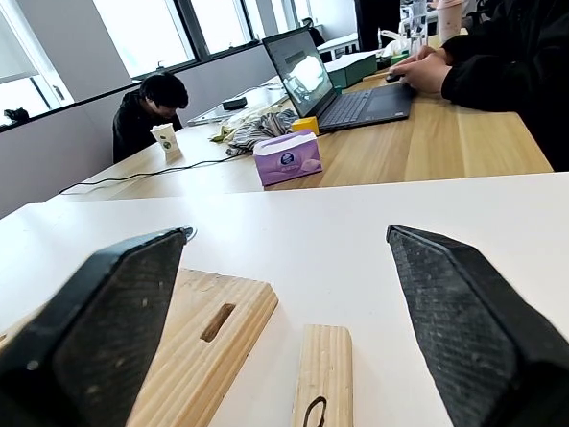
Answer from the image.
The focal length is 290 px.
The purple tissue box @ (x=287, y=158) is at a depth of 21.3 inches.
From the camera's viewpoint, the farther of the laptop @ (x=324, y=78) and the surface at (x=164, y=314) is the laptop @ (x=324, y=78).
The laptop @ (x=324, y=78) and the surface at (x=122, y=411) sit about 41.2 inches from each other.
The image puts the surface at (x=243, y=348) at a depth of 9.2 inches.
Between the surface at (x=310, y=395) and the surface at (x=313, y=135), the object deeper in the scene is the surface at (x=313, y=135).
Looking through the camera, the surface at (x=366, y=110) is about 30.7 inches away.
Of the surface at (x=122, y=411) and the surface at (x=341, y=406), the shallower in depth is the surface at (x=122, y=411).
